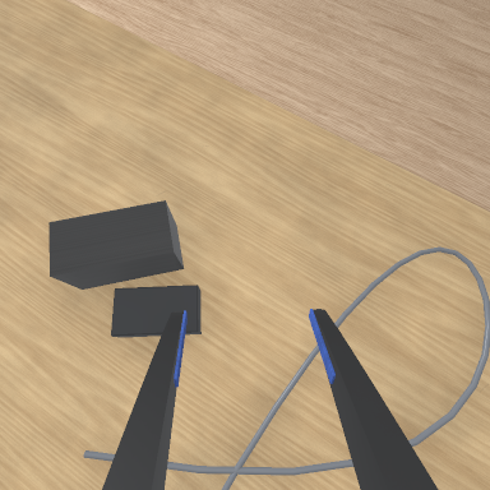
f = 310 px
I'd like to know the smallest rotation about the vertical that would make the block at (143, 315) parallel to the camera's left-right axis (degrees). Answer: 3
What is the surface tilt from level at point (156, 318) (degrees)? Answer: 0
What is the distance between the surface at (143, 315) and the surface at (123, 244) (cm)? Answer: 4
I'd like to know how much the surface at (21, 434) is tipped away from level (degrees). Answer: 0
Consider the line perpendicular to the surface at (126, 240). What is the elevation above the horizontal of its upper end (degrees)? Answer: 90
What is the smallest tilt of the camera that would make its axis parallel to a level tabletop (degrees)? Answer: 71
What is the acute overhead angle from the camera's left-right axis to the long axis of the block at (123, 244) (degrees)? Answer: 13
